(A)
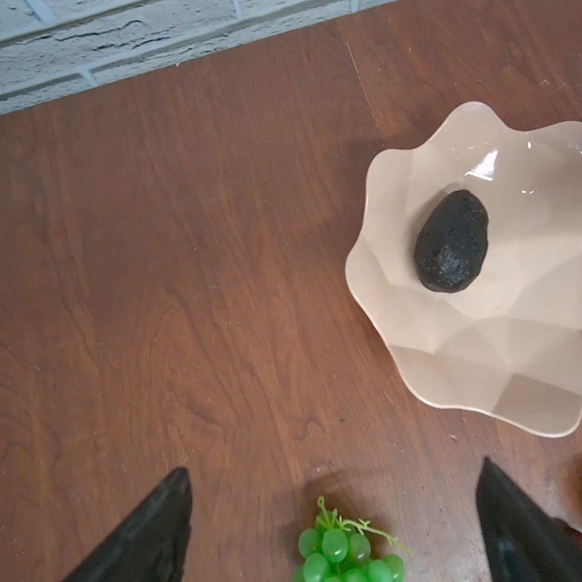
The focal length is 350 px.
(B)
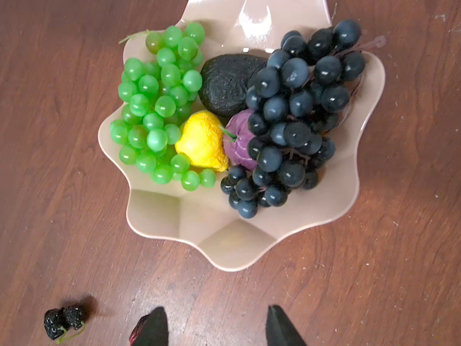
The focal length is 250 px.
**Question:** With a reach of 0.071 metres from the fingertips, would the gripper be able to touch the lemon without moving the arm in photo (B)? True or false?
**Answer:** false

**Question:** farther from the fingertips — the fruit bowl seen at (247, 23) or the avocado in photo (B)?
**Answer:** the fruit bowl

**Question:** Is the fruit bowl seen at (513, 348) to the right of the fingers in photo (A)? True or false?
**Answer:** true

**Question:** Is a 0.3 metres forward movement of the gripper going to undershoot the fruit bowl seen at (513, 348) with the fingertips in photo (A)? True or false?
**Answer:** false

